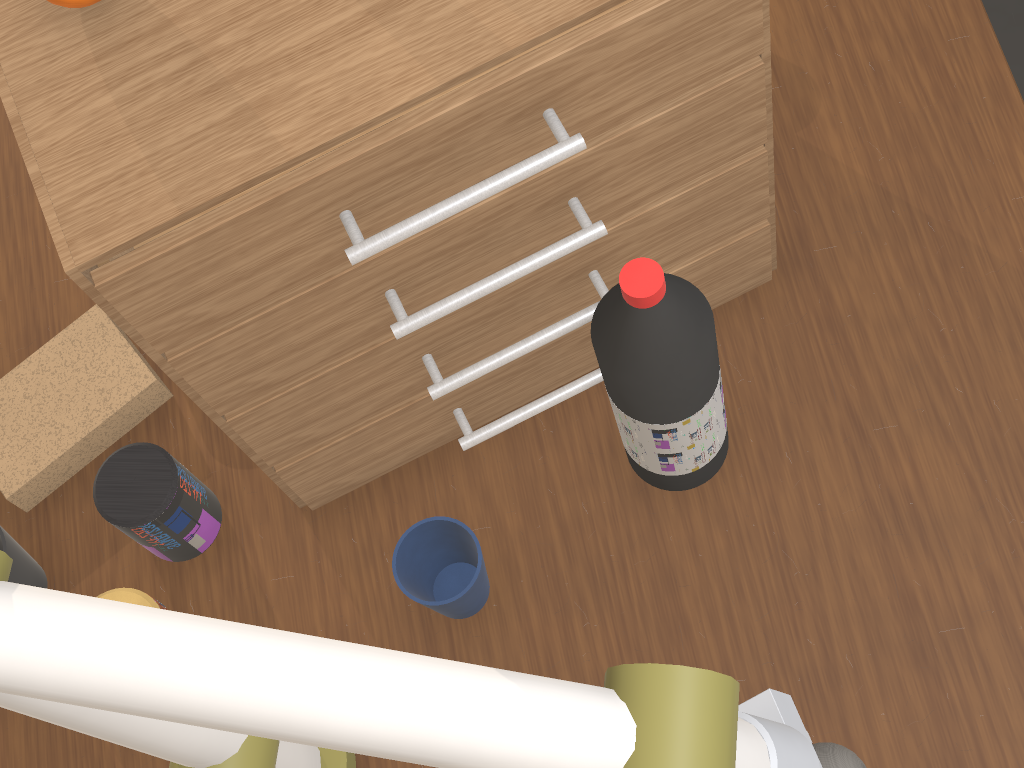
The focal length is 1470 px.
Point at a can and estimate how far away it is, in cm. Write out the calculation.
Location: (157, 502)
Opposite edges: (132, 537), (184, 467)
Apparent size = sqrt((184 - 132)^2 + (537 - 467)^2) = 87 px
Actual size: about 7.1 cm
Distance from the camera = focal length * actual size / apparent size = 1470 * 7.1 / 87 = 120.0 cm
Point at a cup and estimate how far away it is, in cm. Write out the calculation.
Location: (442, 567)
Opposite edges: (426, 518), (451, 617)
Apparent size = sqrt((451 - 426)^2 + (617 - 518)^2) = 102 px
Actual size: about 8.2 cm
Distance from the camera = focal length * actual size / apparent size = 1470 * 8.2 / 102 = 118.2 cm
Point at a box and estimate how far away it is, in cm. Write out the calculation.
Location: (71, 405)
Opposite edges: (22, 362), (96, 455)
Apparent size = sqrt((96 - 22)^2 + (455 - 362)^2) = 119 px
Actual size: about 11.3 cm
Distance from the camera = focal length * actual size / apparent size = 1470 * 11.3 / 119 = 139.6 cm
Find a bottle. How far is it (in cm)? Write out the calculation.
Location: (662, 375)
Opposite edges: (604, 381), (719, 367)
Apparent size = sqrt((719 - 604)^2 + (381 - 367)^2) = 116 px
Actual size: about 8.6 cm
Distance from the camera = focal length * actual size / apparent size = 1470 * 8.6 / 116 = 109.0 cm
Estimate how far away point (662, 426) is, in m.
1.10
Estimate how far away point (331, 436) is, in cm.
117.4
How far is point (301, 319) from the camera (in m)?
1.01
